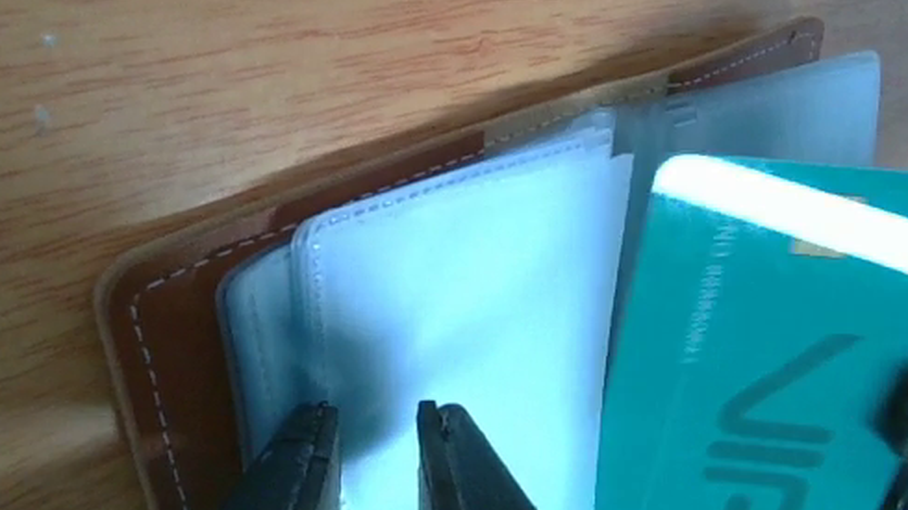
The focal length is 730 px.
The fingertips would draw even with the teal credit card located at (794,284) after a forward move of 0.029 m.
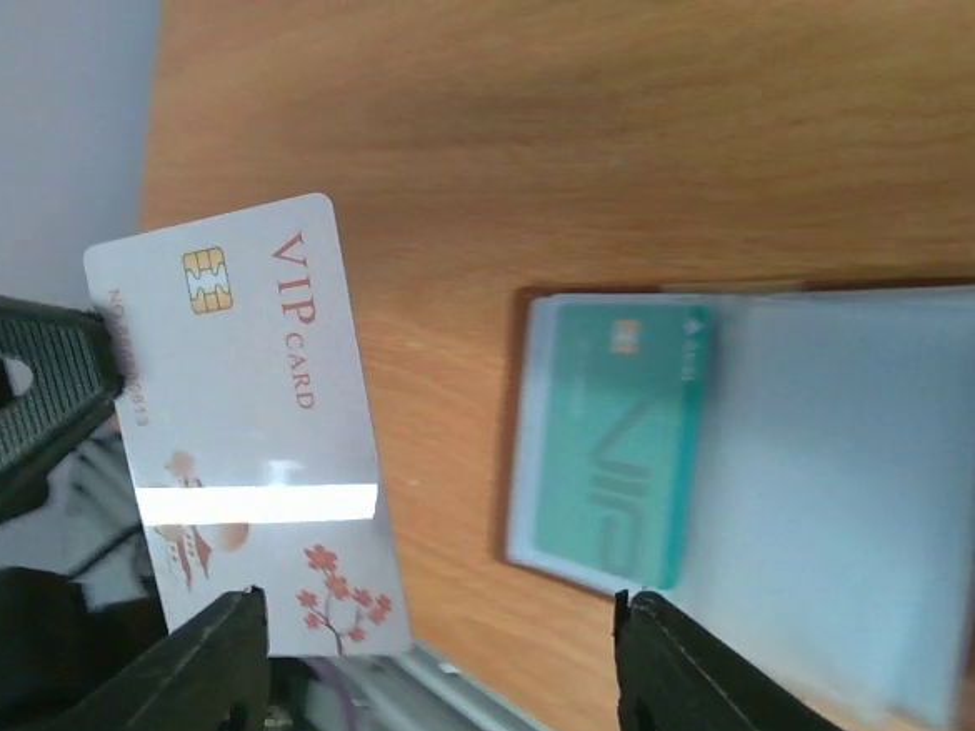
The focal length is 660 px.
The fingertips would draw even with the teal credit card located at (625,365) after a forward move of 0.118 m.
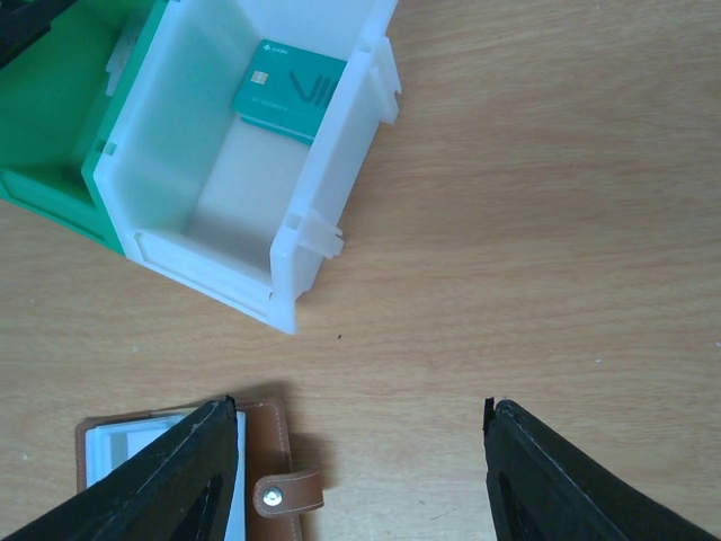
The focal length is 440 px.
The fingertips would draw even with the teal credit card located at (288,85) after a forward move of 0.236 m.
